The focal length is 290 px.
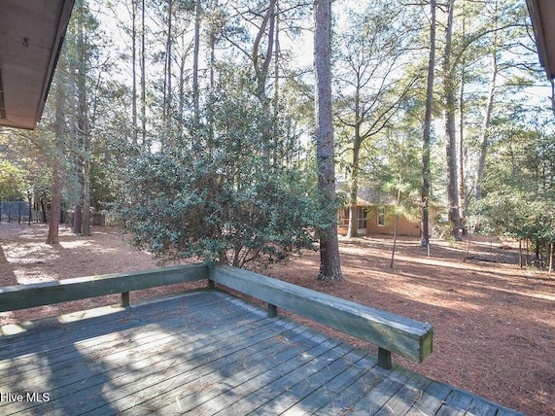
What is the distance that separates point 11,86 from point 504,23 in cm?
1704

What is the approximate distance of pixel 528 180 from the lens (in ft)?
25.2

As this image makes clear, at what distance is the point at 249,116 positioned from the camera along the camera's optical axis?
4872 millimetres

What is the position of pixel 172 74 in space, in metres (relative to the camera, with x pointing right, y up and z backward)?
(-5.68, 7.22, -15.43)

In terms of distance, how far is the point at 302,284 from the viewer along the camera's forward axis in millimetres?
5957

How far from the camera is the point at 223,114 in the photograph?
475cm

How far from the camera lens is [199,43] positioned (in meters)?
12.7

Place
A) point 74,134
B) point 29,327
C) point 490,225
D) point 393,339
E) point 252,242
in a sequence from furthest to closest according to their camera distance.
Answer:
point 74,134 → point 490,225 → point 252,242 → point 29,327 → point 393,339

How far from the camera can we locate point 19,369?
2030 millimetres

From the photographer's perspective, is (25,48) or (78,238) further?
(78,238)

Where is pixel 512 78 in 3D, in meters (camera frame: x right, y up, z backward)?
(11.75, 6.50, -14.76)

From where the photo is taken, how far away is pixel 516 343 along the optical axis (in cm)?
369

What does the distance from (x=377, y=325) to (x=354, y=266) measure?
6.24 meters

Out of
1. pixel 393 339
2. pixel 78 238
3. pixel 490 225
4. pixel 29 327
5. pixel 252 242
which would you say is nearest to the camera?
pixel 393 339

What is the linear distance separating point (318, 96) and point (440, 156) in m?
16.0

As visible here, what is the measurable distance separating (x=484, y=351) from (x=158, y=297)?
4009 mm

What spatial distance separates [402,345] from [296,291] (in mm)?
1082

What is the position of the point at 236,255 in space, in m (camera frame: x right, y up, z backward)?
(-0.71, -0.81, -4.96)

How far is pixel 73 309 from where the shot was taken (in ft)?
14.2

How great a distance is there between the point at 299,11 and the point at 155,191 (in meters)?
10.5

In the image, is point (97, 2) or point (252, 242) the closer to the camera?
point (252, 242)

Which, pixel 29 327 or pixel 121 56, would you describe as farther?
pixel 121 56

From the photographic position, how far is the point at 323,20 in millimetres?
6207
